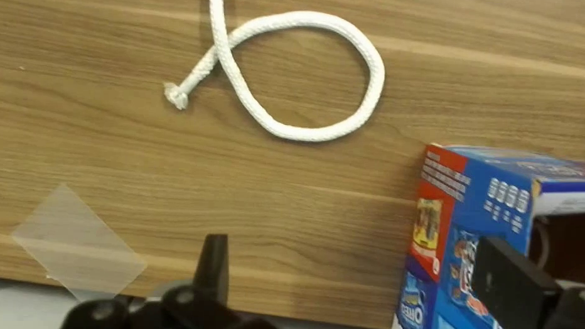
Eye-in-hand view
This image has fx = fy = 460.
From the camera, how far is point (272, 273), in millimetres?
Close to 528 millimetres.

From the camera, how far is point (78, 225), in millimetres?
Close to 510 millimetres.

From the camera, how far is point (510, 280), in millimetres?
Close to 139 millimetres.

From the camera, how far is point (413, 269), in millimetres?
Close to 487 millimetres.

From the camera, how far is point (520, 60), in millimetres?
Close to 493 millimetres.

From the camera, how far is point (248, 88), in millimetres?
Close to 489 millimetres.

